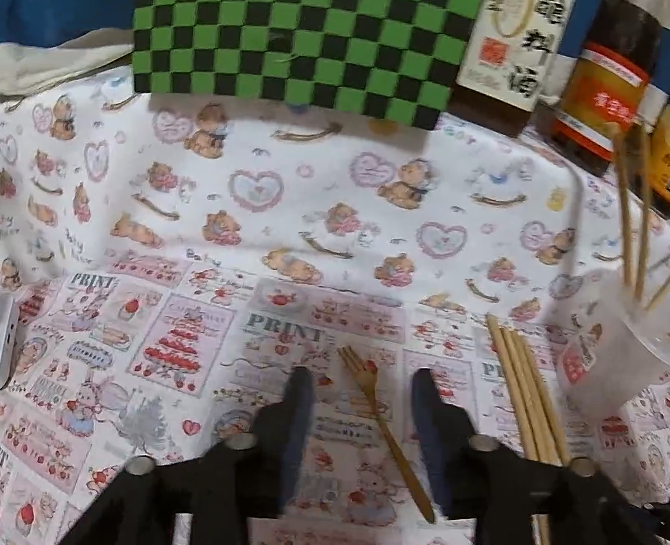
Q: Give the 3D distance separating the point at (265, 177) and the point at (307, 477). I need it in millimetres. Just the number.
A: 179
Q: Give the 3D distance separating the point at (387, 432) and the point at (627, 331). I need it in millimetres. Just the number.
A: 176
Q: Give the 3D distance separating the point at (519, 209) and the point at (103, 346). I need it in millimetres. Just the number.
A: 301
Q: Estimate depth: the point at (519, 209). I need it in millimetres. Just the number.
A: 214
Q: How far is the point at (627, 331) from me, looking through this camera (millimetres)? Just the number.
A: 167
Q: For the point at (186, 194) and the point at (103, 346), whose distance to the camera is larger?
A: point at (186, 194)
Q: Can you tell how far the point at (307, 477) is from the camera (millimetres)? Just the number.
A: 158
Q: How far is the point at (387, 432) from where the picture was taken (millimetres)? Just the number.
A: 186
